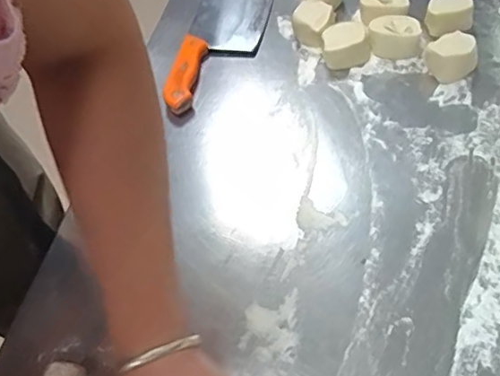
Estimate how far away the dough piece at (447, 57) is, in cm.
62.8
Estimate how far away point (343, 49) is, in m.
0.627
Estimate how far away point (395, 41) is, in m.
0.639
